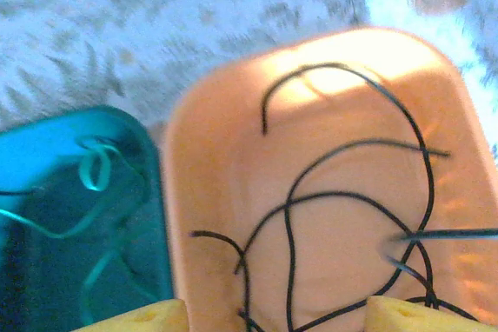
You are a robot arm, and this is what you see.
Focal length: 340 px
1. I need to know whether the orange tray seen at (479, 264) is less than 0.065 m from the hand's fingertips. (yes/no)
no
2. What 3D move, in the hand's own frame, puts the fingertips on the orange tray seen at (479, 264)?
0.109 m to the right, 0.041 m down, 0.073 m forward
